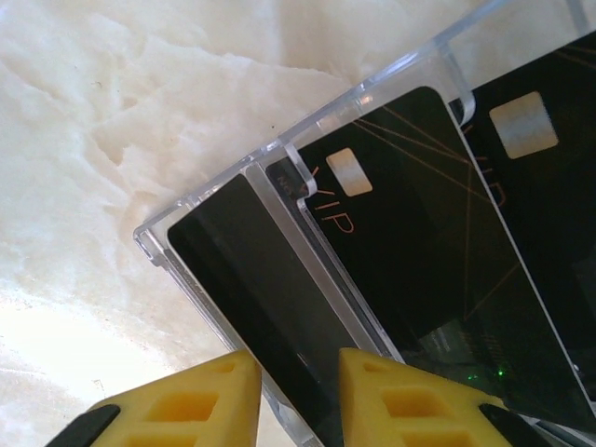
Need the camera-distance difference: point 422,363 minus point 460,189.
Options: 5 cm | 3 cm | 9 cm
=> 3 cm
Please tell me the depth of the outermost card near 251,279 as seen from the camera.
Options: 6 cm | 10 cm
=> 10 cm
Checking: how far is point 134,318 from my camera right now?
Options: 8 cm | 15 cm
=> 15 cm
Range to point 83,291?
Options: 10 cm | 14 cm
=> 14 cm
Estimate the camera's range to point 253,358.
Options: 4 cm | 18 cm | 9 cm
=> 9 cm
